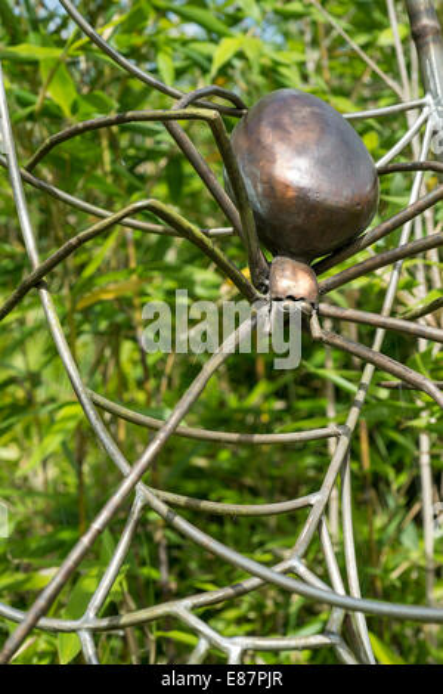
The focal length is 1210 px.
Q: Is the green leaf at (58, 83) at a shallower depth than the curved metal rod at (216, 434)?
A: No
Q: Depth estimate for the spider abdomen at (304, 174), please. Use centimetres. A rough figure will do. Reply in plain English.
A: Measured from the camera, the spider abdomen at (304, 174) is 117cm away.
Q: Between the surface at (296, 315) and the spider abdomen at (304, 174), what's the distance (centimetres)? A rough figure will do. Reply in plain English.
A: The distance separating the surface at (296, 315) and the spider abdomen at (304, 174) is roughly 14cm.
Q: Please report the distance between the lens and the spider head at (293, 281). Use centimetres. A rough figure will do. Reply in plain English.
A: The spider head at (293, 281) is at a depth of 115cm.
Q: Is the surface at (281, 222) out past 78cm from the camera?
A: Yes
